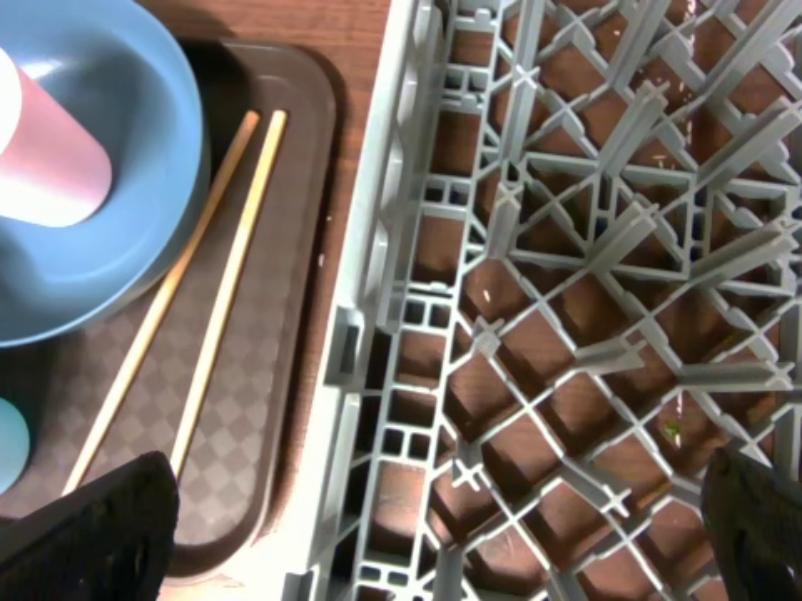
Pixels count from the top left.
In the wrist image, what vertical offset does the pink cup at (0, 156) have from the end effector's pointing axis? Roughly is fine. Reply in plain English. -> To bring the jaws onto the pink cup at (0, 156) vertically in the wrist view, the gripper should travel 3cm up.
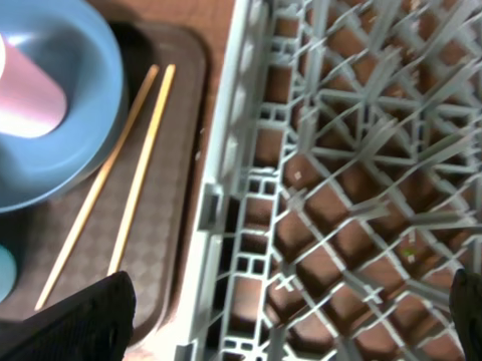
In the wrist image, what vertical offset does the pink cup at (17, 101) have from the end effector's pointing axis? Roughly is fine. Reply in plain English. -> To bring the jaws onto the pink cup at (17, 101) vertically in the wrist view, the gripper should travel 2cm up.
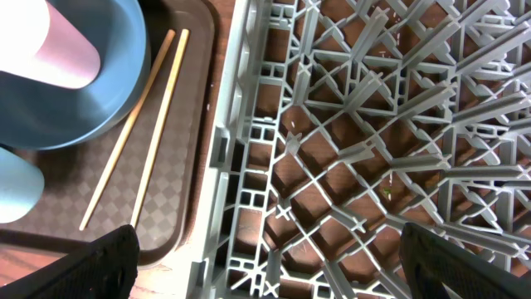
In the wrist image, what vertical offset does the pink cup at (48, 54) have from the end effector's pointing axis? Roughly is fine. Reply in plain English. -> To bring the jaws onto the pink cup at (48, 54) vertically in the wrist view, the gripper should travel 5cm up.
